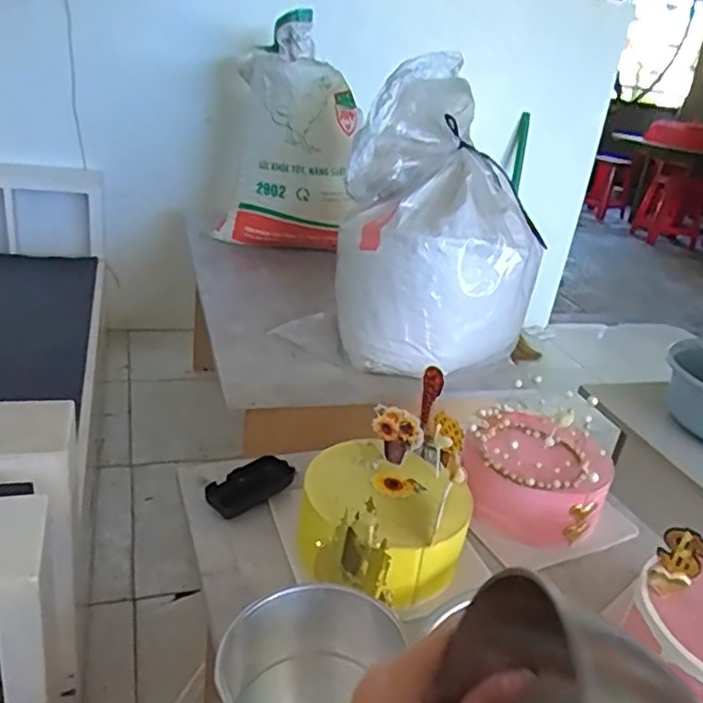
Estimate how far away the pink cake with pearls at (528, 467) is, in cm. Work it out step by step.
Endpoints: (463, 466), (614, 466)
Physical size: about 18.7 cm
Size in the image = 614 - 463 = 151 px
Focal length: about 640 px
Depth = focal length * physical size / size in the image = 640 * 18.7 / 151 = 79.3 cm
